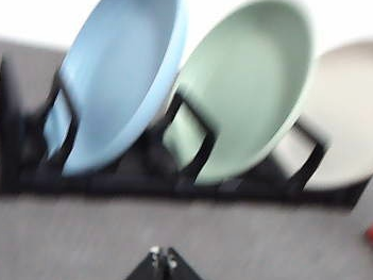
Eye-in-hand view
[request] Is the robot's tool lined up with the green plate at (x=245, y=86), allowing 4 centimetres of error? Format: JSON
[reply] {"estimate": false}
[request] The green plate at (x=245, y=86) is how far from the camera? [cm] Format: JSON
[reply] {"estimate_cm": 50.1}
